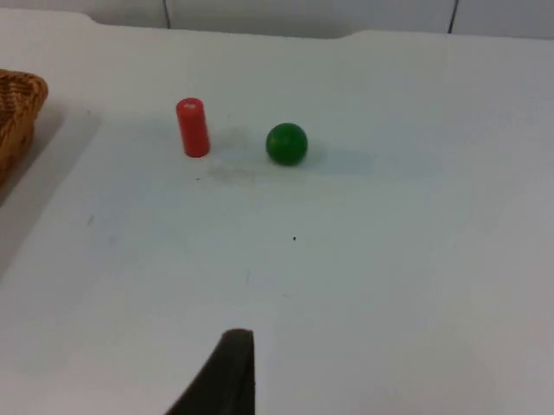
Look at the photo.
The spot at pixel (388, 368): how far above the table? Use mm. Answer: 0 millimetres.
